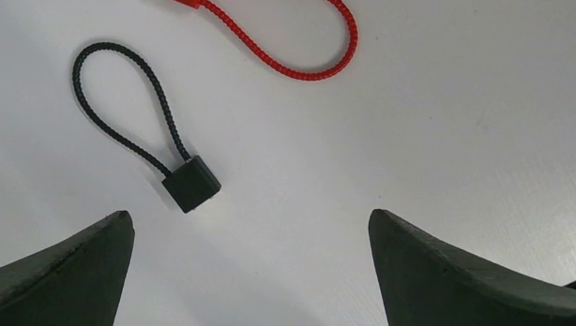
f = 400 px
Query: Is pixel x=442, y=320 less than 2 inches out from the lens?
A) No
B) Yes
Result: A)
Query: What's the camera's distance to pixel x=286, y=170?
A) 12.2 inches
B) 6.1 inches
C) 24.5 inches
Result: A)
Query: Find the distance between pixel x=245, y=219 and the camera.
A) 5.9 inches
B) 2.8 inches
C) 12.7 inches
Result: C)
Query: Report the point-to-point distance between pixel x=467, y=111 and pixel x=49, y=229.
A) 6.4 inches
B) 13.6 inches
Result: B)
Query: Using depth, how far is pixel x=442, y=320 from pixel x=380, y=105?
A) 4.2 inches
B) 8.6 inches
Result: B)
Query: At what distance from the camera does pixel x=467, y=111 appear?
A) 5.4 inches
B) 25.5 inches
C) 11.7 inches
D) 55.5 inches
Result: C)
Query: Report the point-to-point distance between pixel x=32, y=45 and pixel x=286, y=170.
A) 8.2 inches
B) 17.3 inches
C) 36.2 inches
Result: A)
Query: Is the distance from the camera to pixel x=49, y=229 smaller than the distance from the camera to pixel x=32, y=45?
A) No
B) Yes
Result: A)
